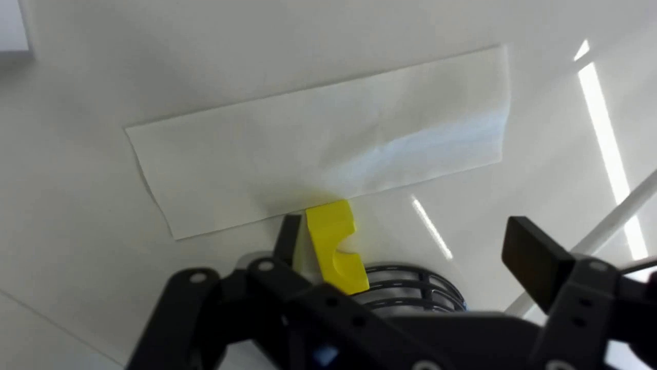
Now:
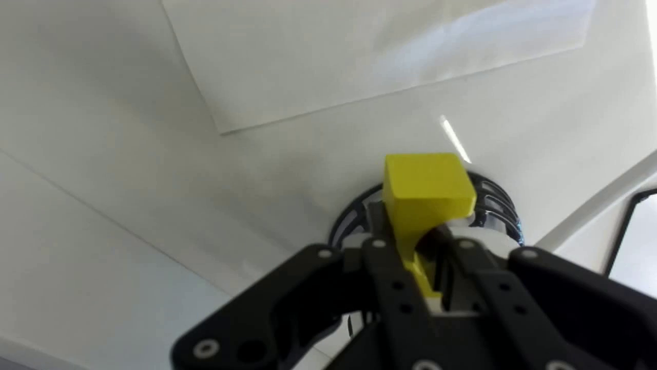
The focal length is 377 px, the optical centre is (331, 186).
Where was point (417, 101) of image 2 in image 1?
[361, 208]
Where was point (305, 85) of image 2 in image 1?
[257, 197]
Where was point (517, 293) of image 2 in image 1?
on the gripper
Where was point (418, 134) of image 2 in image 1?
[365, 237]
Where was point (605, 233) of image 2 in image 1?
hidden
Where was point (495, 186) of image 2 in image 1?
[445, 282]
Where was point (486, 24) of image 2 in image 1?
[415, 145]
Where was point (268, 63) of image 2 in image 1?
[222, 179]
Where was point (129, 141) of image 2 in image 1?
[85, 250]
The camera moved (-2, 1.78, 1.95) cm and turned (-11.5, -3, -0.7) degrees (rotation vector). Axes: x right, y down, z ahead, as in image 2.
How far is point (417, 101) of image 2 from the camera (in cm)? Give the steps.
Match in image 1: (361, 208)
Lens distortion: small
Corrected for the turn = (361, 208) rotated by (11.5, 3, 0.7) degrees = (382, 132)
Disparity in x = 382 − 417 = -35 px
Pixels from centre = 382 − 331 = 51 px
Depth = (focal length × move right − pixels from centre × move ahead) / disparity = (377 × (-2) − 51 × 1.95) / (-35) = (-754 − 99.45) / (-35) = -853.45 / (-35) = 24.4 cm
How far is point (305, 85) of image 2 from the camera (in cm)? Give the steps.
Match in image 1: (257, 197)
Lens distortion: small
Corrected for the turn = (257, 197) rotated by (11.5, 3, 0.7) degrees = (277, 120)
Disparity in y = 120 − 85 = 35 px
Pixels from centre = 120 − 186 = -66 px
Depth = (focal length × move down − pixels from centre × move ahead) / disparity = (377 × 1.78 − (-66) × 1.95) / 35 = (671.06 − (-128.7)) / 35 = 799.76 / 35 = 22.9 cm
